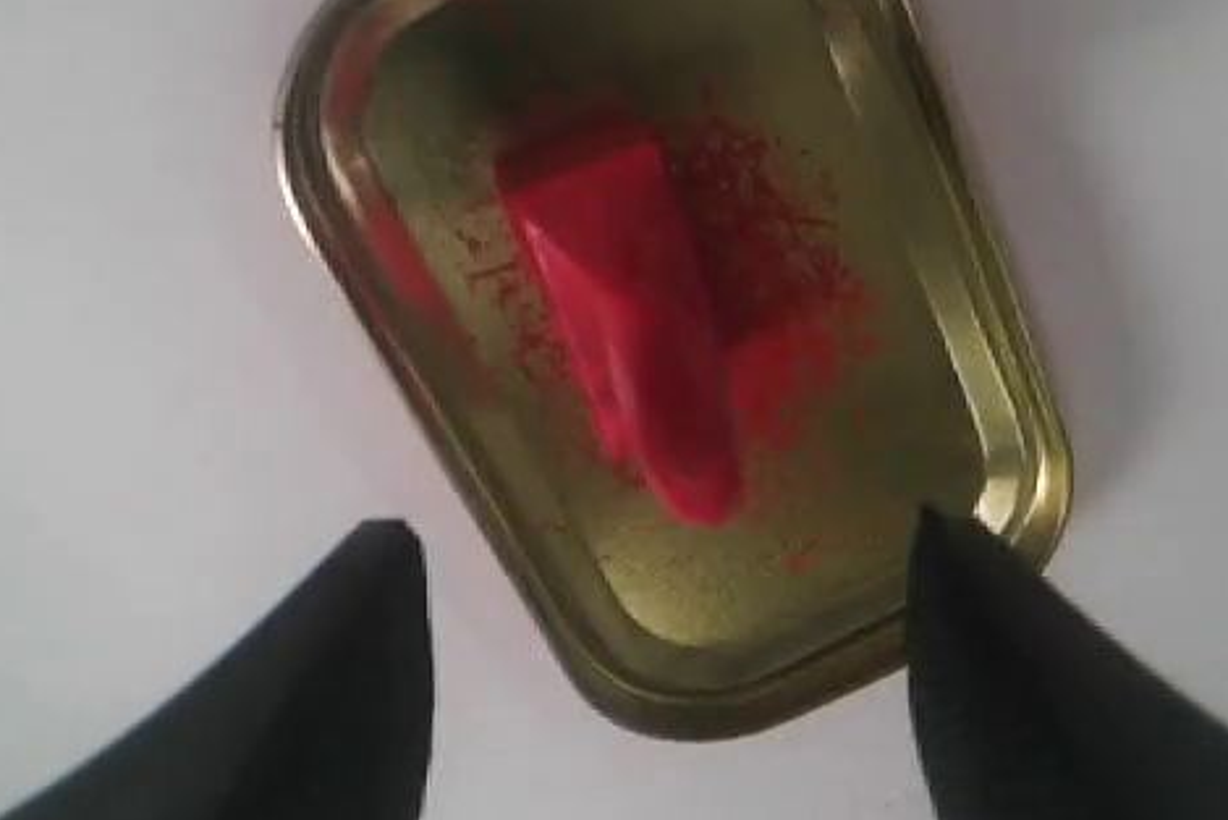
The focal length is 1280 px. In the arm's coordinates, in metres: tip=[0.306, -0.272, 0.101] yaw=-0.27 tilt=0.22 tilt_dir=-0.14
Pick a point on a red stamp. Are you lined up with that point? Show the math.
Red stamp: at (621, 320)
Going straight down, the gripper lands at: (579, 395)
Offset right in the picture: about 0.003 m
Offset up in the picture: about 0.015 m
Picture right, in the arm's axes = (cos(yaw), sin(yaw)) = (cos(-0.27), sin(-0.27)) = (0.964, -0.267)
Picture up, in the arm's axes = (-sin(yaw), cos(yaw)) = (0.267, 0.964)
Move = offset right * picture right + offset up * picture up = 0.003 * (0.964, -0.267) + 0.015 * (0.267, 0.964) = (0.007, 0.014) m
Goal = tip + move = (0.306, -0.272) + (0.007, 0.014) = (0.313, -0.258) m
Distance to move = sqrt(0.007^2 + 0.014^2) = 0.016 m
Lined up (within 0.02 m)? 0.016 < 0.02, so yes
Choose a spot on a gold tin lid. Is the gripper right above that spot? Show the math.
Gold tin lid: at (915, 195)
Going straight down, the gripper lands at: (579, 395)
Offset right in the picture: about 0.052 m
Offset up in the picture: about 0.018 m
Picture right, in the arm's axes = (cos(yaw), sin(yaw)) = (cos(-0.27), sin(-0.27)) = (0.964, -0.267)
Picture up, in the arm's axes = (-sin(yaw), cos(yaw)) = (0.267, 0.964)
Move = offset right * picture right + offset up * picture up = 0.052 * (0.964, -0.267) + 0.018 * (0.267, 0.964) = (0.055, 0.003) m
Goal = tip + move = (0.306, -0.272) + (0.055, 0.003) = (0.361, -0.269) m
Distance to move = sqrt(0.055^2 + 0.003^2) = 0.055 m
Lined up (within 0.02 m)? 0.055 >= 0.02, so no
